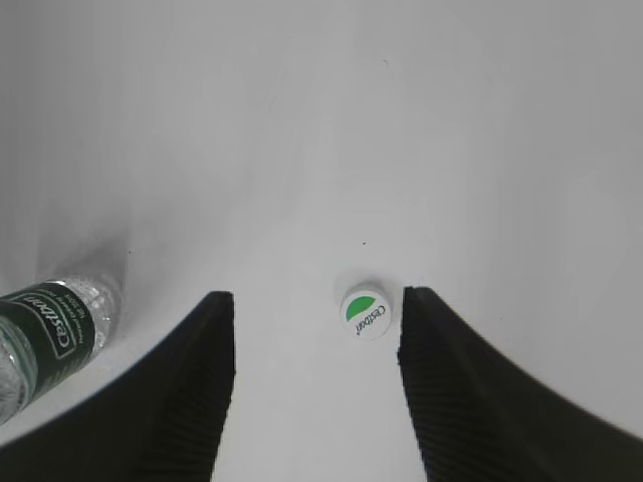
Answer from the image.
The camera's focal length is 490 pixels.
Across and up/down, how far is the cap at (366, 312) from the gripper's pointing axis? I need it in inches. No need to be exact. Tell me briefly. Shift 1 inch right and 4 inches down.
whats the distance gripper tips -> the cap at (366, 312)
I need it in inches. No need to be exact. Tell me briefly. Around 7 inches, I'd say.
